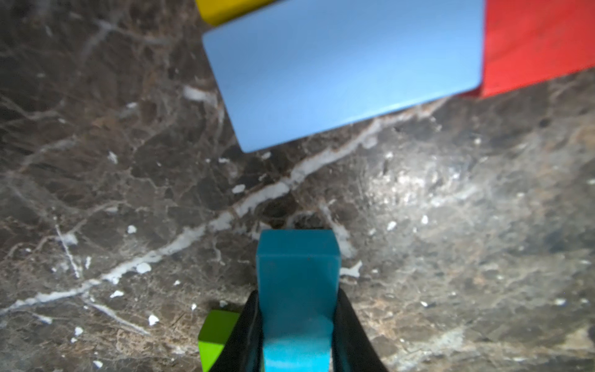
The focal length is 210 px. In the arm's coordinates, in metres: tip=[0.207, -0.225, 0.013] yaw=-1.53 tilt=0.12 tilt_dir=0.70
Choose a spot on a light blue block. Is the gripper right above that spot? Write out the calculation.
Light blue block: at (337, 80)
Going straight down, the gripper lands at: (292, 298)
Error right in the image ~ 0.011 m
Error up in the image ~ 0.085 m
Image right, in the arm's axes = (cos(yaw), sin(yaw)) = (cos(-1.53), sin(-1.53)) = (0.041, -0.999)
Image up, in the arm's axes = (-sin(yaw), cos(yaw)) = (0.999, 0.041)
Move = error right * image right + error up * image up = 0.011 * (0.041, -0.999) + 0.085 * (0.999, 0.041) = (0.085, -0.008) m
Target = tip + move = (0.207, -0.225) + (0.085, -0.008) = (0.292, -0.233) m
Distance to move = sqrt(0.085**2 + (-0.008)**2) = 0.085 m
Lined up (within 0.02 m)? 0.085 >= 0.02, so no
